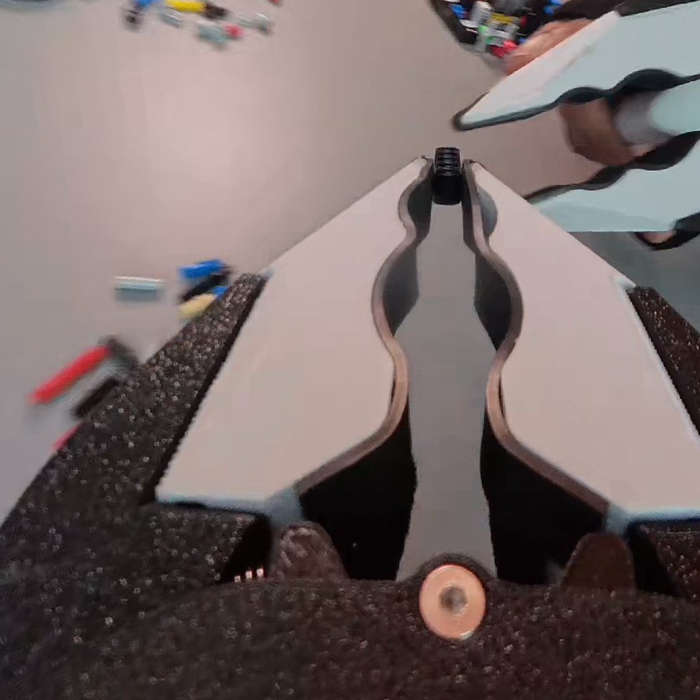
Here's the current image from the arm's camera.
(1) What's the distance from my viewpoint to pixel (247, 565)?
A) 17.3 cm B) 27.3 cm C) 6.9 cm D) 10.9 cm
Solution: C
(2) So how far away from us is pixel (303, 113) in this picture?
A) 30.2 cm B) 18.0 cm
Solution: A
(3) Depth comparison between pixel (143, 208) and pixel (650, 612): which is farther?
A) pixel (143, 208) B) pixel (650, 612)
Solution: A
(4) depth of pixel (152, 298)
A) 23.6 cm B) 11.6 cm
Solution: A
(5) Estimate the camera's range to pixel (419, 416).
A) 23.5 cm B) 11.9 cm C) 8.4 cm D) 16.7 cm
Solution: A
